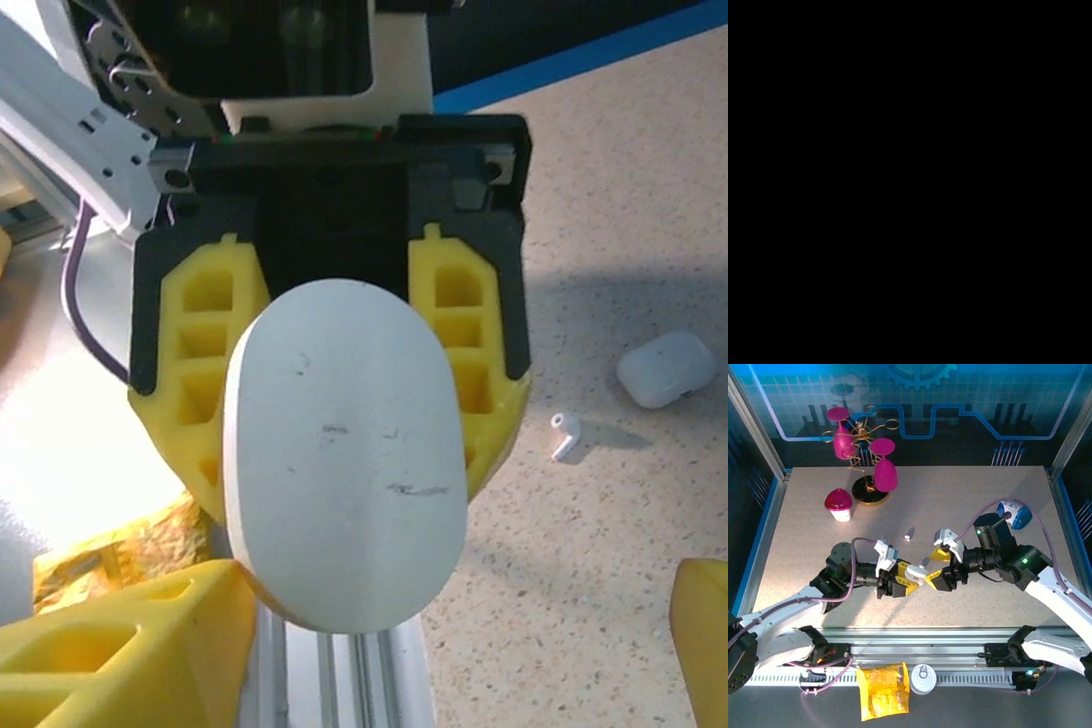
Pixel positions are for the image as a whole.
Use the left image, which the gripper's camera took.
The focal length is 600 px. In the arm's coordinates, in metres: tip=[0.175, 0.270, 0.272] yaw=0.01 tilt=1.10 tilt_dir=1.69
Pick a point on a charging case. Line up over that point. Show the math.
Charging case: at (348, 457)
Where the gripper would land: (463, 590)
Offset right in the picture ≈ -0.011 m
Offset up in the picture ≈ 0.012 m
Picture right, in the arm's axes = (cos(yaw), sin(yaw)) = (cos(0.01), sin(0.01)) = (1.000, 0.010)
Picture up, in the arm's axes = (-sin(yaw), cos(yaw)) = (-0.010, 1.000)
Move = offset right · picture right + offset up · picture up = -0.011 · (1.000, 0.010) + 0.012 · (-0.010, 1.000) = (-0.011, 0.012) m
Goal = tip + move = (0.175, 0.270) + (-0.011, 0.012) = (0.164, 0.282) m
Length of the move = √((-0.011)² + 0.012²) = 0.016 m
Lined up before the move (within 0.02 m)? 0.016 < 0.02, so yes
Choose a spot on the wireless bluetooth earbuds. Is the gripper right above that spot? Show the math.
Wireless bluetooth earbuds: at (565, 425)
Where the gripper would land: (463, 590)
Offset right in the picture ≈ 0.017 m
Offset up in the picture ≈ 0.177 m
Picture right, in the arm's axes = (cos(yaw), sin(yaw)) = (cos(0.01), sin(0.01)) = (1.000, 0.010)
Picture up, in the arm's axes = (-sin(yaw), cos(yaw)) = (-0.010, 1.000)
Move = offset right · picture right + offset up · picture up = 0.017 · (1.000, 0.010) + 0.177 · (-0.010, 1.000) = (0.015, 0.177) m
Goal = tip + move = (0.175, 0.270) + (0.015, 0.177) = (0.190, 0.447) m
Length of the move = √(0.015² + 0.177²) = 0.178 m
Lined up (within 0.02 m)? 0.178 ≥ 0.02, so no
